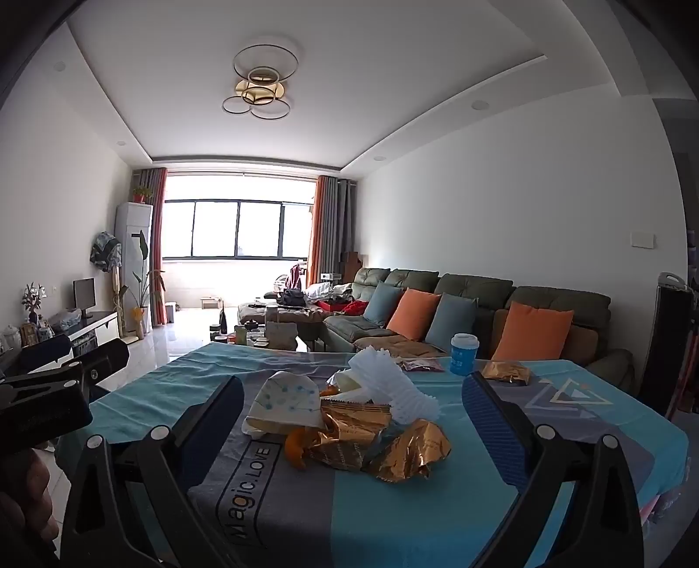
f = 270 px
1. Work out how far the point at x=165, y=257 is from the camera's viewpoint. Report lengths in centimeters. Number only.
436.4
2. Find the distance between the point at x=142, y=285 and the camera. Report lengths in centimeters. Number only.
274.9
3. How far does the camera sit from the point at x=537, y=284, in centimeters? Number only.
152.0
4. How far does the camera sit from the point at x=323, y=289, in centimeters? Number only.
345.2
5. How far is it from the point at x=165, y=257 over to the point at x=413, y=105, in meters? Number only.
5.013
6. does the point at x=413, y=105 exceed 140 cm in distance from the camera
yes
